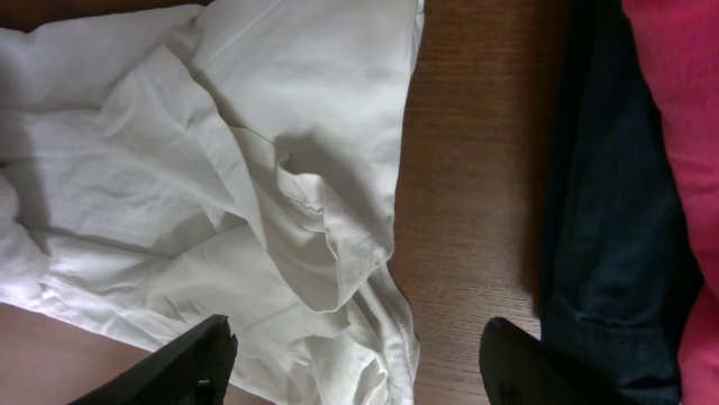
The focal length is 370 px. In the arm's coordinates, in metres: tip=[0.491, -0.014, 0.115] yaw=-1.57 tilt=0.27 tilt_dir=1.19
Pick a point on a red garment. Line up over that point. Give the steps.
Red garment: at (675, 24)
Going straight down, the gripper lands at: (411, 195)
Error right in the image ≈ 0.070 m
Error up in the image ≈ 0.077 m
Image right, in the arm's axes = (cos(yaw), sin(yaw)) = (cos(-1.57), sin(-1.57)) = (0.001, -1.000)
Image up, in the arm's axes = (-sin(yaw), cos(yaw)) = (1.000, 0.001)
Move = error right × image right + error up × image up = 0.070 × (0.001, -1.000) + 0.077 × (1.000, 0.001) = (0.077, -0.070) m
Target = tip + move = (0.491, -0.014) + (0.077, -0.070) = (0.568, -0.084) m
Distance to move = √(0.077² + (-0.070)²) = 0.104 m
Lined up already (within 0.02 m)? 0.104 ≥ 0.02, so no
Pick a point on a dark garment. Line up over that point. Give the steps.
Dark garment: at (620, 271)
Going straight down, the gripper lands at: (411, 195)
Error right in the image ≈ 0.086 m
Error up in the image ≈ -0.004 m
Image right, in the arm's axes = (cos(yaw), sin(yaw)) = (cos(-1.57), sin(-1.57)) = (0.001, -1.000)
Image up, in the arm's axes = (-sin(yaw), cos(yaw)) = (1.000, 0.001)
Move = error right × image right + error up × image up = 0.086 × (0.001, -1.000) + (-0.004) × (1.000, 0.001) = (-0.004, -0.086) m
Target = tip + move = (0.491, -0.014) + (-0.004, -0.086) = (0.487, -0.100) m
Distance to move = √((-0.004)² + (-0.086)²) = 0.086 m
Lined up already (within 0.02 m)? 0.086 ≥ 0.02, so no
